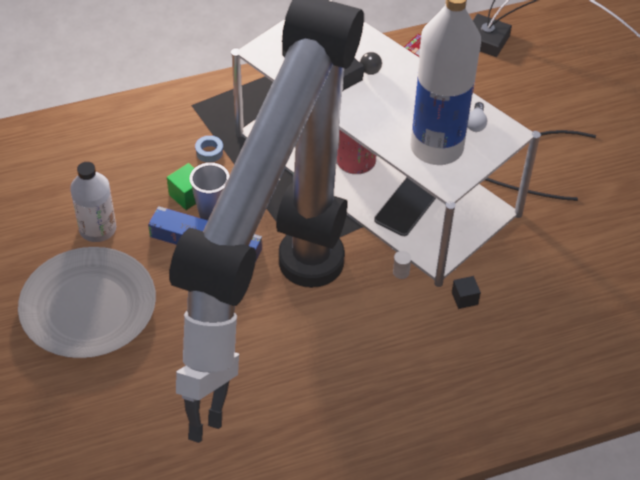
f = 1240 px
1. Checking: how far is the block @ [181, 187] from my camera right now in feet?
7.1
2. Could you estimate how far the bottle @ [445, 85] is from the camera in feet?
6.1
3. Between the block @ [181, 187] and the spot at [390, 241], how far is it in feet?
1.2
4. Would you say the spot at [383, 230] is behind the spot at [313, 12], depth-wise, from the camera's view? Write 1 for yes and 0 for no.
1
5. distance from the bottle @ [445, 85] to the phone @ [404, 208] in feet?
1.2
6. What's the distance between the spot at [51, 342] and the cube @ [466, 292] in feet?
2.2
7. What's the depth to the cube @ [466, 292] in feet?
6.7
